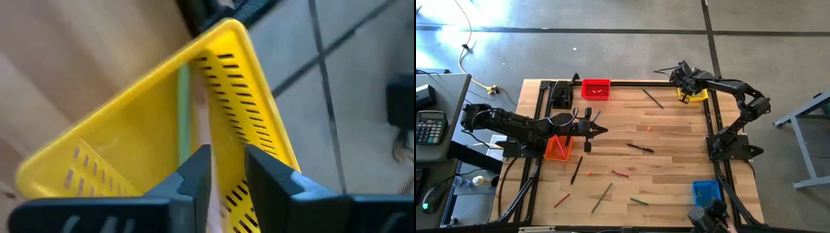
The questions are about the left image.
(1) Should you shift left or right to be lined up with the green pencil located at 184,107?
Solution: left
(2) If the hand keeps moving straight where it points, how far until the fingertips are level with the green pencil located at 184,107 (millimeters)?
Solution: 55 mm
